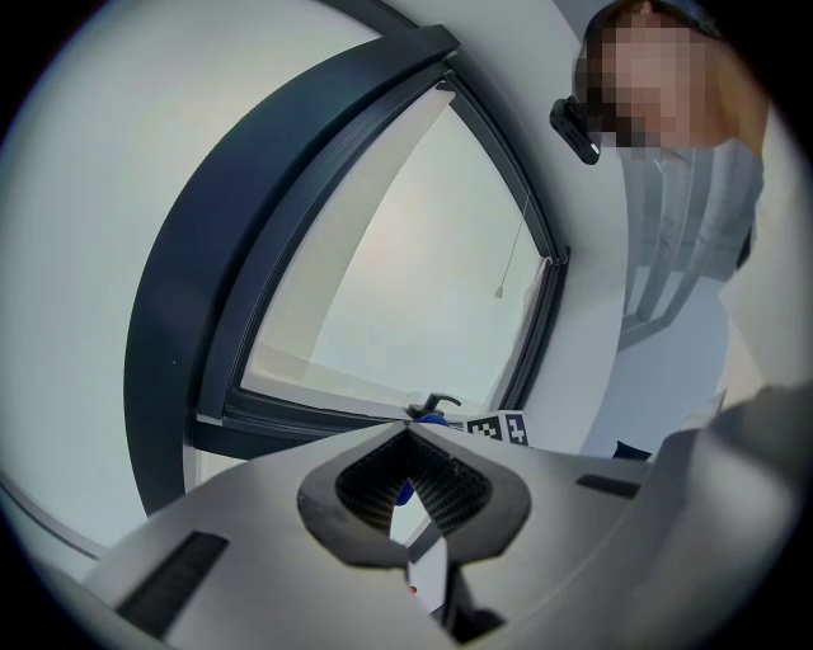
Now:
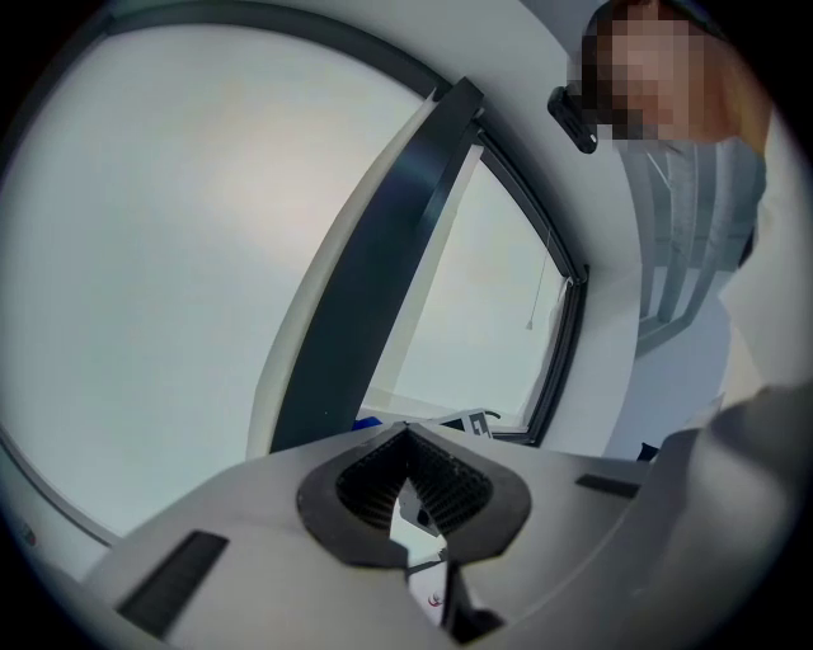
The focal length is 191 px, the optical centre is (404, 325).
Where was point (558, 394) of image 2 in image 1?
[529, 383]
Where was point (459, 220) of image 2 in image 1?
[415, 158]
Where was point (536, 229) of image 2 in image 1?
[513, 194]
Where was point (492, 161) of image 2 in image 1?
[464, 109]
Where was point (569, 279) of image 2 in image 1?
[548, 259]
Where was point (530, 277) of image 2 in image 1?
[503, 245]
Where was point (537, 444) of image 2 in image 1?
hidden
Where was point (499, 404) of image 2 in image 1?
[460, 389]
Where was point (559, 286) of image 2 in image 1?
[537, 264]
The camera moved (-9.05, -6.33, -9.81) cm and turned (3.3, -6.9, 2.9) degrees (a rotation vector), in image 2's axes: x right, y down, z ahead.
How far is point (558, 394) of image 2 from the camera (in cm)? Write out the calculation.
In image 1: (529, 383)
Lens distortion: too large to triangulate
Depth by eye: about 67.3 cm
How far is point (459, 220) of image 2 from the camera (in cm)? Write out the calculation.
In image 1: (415, 158)
Lens distortion: too large to triangulate
Depth by eye: about 43.3 cm
